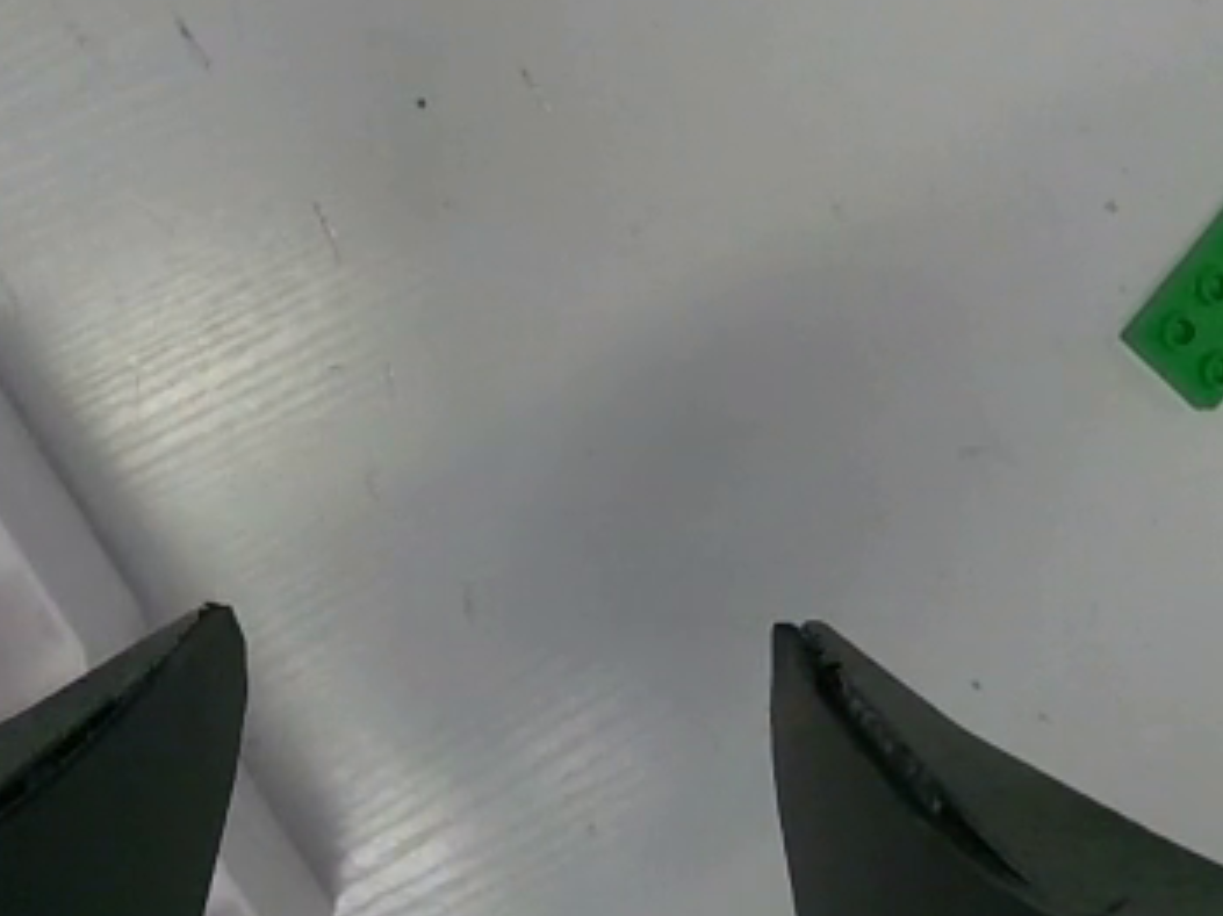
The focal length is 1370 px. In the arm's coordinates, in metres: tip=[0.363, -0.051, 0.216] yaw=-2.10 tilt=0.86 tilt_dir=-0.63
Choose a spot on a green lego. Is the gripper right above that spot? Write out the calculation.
Green lego: at (1214, 315)
Spot straight below the gripper: (449, 526)
Error right in the picture: about 0.208 m
Error up in the picture: about 0.058 m
Picture right, in the arm's axes = (cos(yaw), sin(yaw)) = (cos(-2.10), sin(-2.10)) = (-0.505, -0.863)
Picture up, in the arm's axes = (-sin(yaw), cos(yaw)) = (0.863, -0.505)
Move = error right * picture right + error up * picture up = 0.208 * (-0.505, -0.863) + 0.058 * (0.863, -0.505) = (-0.055, -0.209) m
New position = tip + move = (0.363, -0.051) + (-0.055, -0.209) = (0.308, -0.260) m
Length of the move = sqrt((-0.055)^2 + (-0.209)^2) = 0.216 m
Lined up (within 0.02 m)? 0.216 >= 0.02, so no
